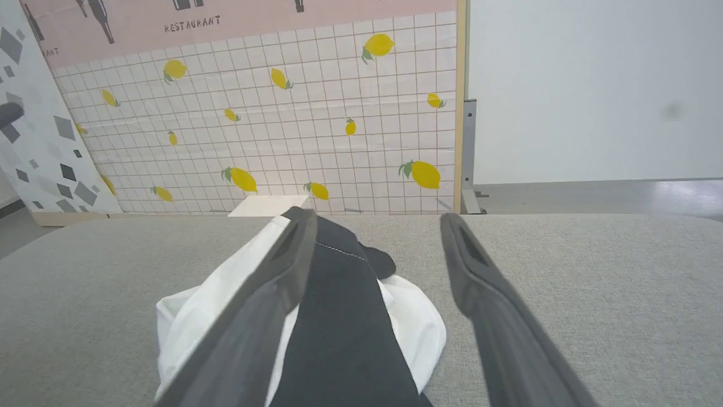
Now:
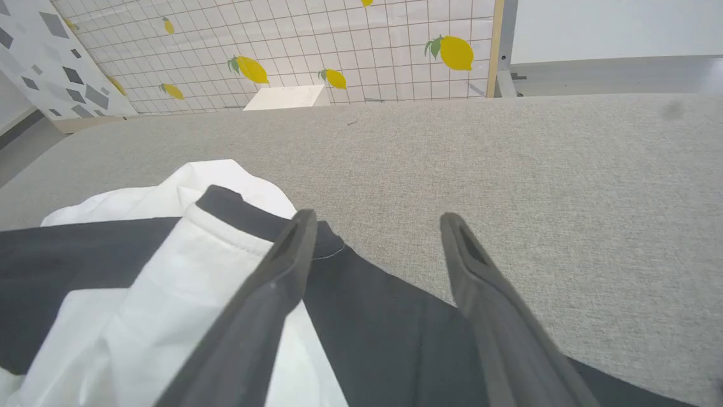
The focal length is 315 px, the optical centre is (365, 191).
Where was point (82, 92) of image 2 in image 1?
[72, 188]
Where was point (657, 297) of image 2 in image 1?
[592, 390]
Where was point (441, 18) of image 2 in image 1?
[412, 147]
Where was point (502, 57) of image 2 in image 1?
[465, 178]
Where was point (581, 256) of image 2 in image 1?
hidden
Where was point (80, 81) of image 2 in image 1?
[73, 178]
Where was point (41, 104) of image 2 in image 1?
[26, 195]
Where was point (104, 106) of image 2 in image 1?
[90, 203]
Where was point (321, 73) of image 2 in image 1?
[306, 185]
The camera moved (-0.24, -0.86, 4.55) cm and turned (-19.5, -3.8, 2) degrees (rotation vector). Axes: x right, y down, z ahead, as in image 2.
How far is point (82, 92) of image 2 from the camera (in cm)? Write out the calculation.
Match in image 1: (72, 188)
Lens distortion: too large to triangulate
Depth ≈ 110.3 cm
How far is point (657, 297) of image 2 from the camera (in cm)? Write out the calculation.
Match in image 1: (592, 390)
Lens distortion: too large to triangulate
Depth ≈ 17.6 cm
